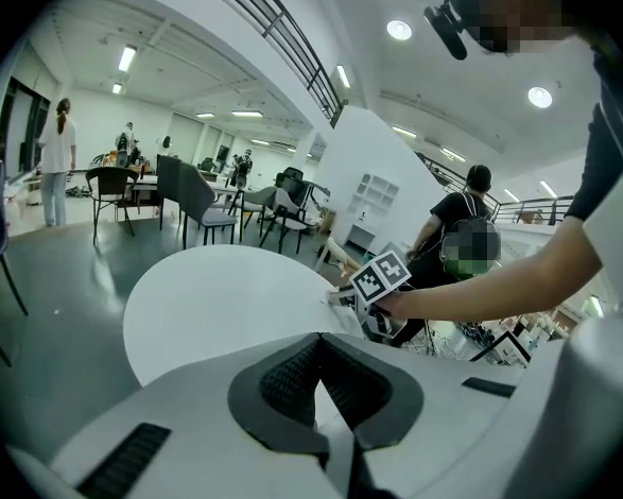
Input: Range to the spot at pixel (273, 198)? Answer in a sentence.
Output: Looking through the camera, the spot at pixel (273, 198) is about 207 cm away.
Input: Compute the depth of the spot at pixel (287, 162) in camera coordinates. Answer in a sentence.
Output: The distance between the lens and the spot at pixel (287, 162) is 621 cm.
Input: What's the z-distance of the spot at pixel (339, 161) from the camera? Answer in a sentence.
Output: Measured from the camera, the spot at pixel (339, 161) is 429 cm away.
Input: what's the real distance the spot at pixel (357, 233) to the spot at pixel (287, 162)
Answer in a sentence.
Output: The direct distance between the spot at pixel (357, 233) and the spot at pixel (287, 162) works out to 426 cm.
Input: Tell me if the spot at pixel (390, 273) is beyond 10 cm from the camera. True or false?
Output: true
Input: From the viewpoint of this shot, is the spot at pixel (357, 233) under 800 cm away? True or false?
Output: true
